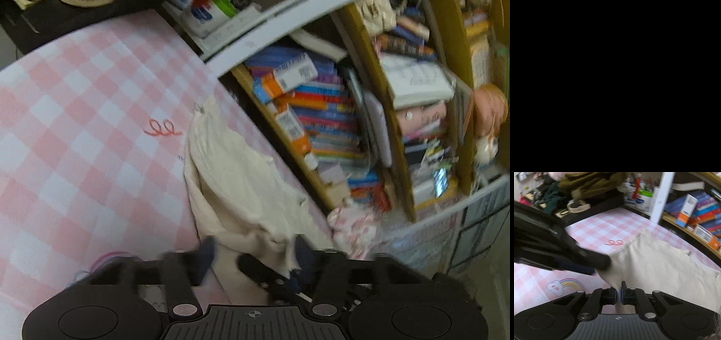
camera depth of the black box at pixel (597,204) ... 0.400 metres
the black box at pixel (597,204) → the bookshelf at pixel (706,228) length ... 0.493 metres
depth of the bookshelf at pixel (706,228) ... 0.372 metres
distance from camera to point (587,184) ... 0.324 metres
